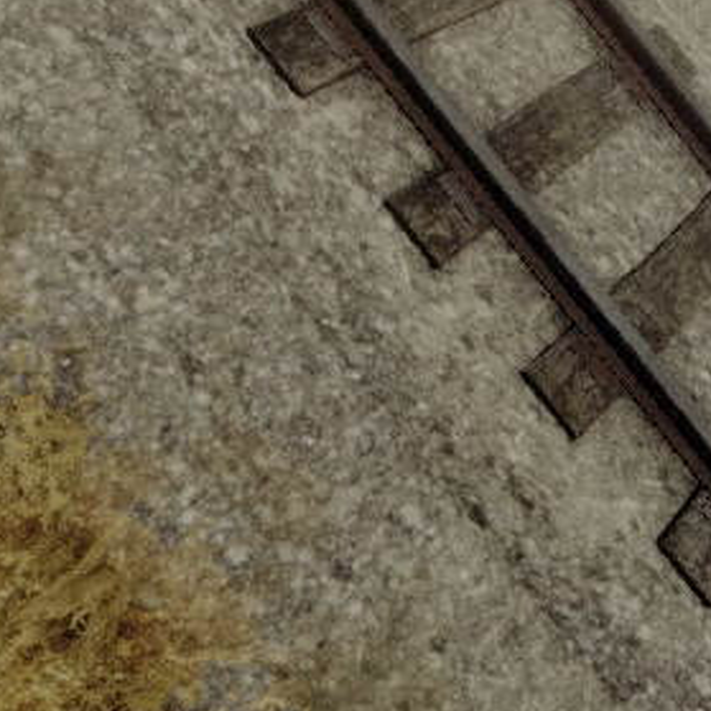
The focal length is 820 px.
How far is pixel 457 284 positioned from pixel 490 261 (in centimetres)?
24

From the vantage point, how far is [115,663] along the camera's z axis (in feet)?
10.6

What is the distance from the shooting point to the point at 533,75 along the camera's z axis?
429 centimetres

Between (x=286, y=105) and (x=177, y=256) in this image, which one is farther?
(x=286, y=105)

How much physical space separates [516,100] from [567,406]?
5.53 feet

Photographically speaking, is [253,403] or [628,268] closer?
[253,403]

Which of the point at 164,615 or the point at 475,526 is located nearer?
the point at 164,615

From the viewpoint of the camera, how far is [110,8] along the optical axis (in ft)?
11.8

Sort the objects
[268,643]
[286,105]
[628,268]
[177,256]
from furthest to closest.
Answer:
[628,268] → [286,105] → [177,256] → [268,643]

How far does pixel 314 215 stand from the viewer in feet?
11.7

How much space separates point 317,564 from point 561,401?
1.28 metres

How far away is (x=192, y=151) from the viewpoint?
3575 millimetres

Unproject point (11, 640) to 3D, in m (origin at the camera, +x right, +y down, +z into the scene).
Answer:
(-1.08, 0.91, 2.92)

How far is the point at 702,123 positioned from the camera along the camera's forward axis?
14.3ft

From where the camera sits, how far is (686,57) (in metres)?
4.75

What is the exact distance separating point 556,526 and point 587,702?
28.7 inches

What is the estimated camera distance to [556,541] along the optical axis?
3.53 m

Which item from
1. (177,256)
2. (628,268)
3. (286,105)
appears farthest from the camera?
(628,268)

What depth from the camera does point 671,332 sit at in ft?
13.1

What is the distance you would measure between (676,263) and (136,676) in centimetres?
314

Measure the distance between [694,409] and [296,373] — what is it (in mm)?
1838

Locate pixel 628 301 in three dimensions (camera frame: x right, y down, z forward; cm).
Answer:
(139, -27, 395)

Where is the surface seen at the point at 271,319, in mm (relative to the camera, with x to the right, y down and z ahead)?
(-327, -161, 3503)
